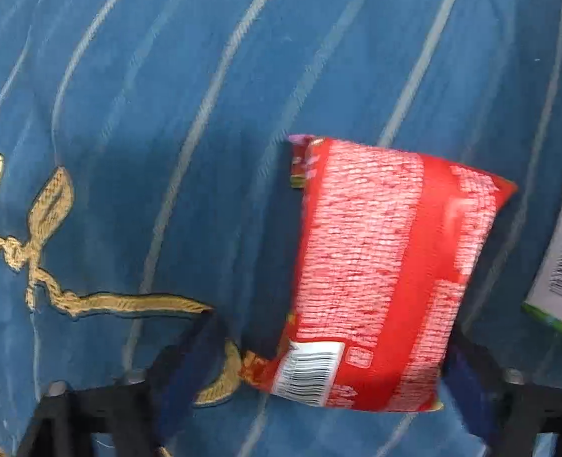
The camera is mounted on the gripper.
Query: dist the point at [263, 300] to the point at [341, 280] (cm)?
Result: 3.3 cm
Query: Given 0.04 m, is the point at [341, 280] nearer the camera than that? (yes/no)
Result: no
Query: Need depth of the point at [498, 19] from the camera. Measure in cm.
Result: 8.1 cm
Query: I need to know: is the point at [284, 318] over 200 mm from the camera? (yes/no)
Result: no
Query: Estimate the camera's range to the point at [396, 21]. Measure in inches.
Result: 3.3 in
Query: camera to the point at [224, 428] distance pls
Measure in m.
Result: 0.108 m
